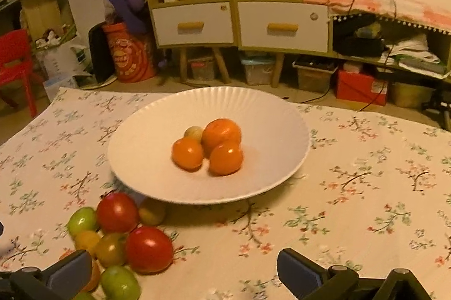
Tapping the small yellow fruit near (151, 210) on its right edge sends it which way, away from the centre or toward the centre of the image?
Away from the centre.
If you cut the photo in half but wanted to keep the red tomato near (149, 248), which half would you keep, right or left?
Left.
